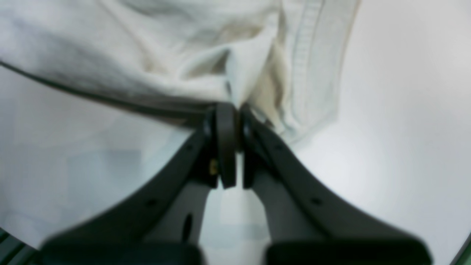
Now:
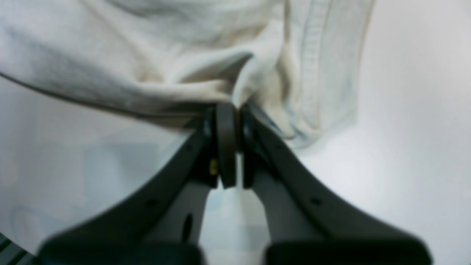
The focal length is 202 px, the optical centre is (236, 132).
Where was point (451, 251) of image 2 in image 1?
[423, 233]
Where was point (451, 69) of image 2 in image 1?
[418, 74]
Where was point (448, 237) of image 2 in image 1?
[420, 220]
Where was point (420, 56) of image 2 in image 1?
[392, 63]
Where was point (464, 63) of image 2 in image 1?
[428, 68]
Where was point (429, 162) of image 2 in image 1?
[402, 154]
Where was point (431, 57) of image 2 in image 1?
[400, 64]
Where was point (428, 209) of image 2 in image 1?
[402, 195]
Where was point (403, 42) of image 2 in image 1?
[378, 51]
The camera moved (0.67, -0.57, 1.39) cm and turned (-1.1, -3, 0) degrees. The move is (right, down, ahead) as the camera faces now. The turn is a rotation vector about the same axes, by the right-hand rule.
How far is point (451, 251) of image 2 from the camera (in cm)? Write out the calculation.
Match in image 1: (423, 233)
Lens distortion: too large to triangulate
Depth ≈ 13.4 cm
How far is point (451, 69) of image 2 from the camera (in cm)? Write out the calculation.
Match in image 1: (418, 74)
Lens distortion: too large to triangulate
Depth ≈ 10.5 cm
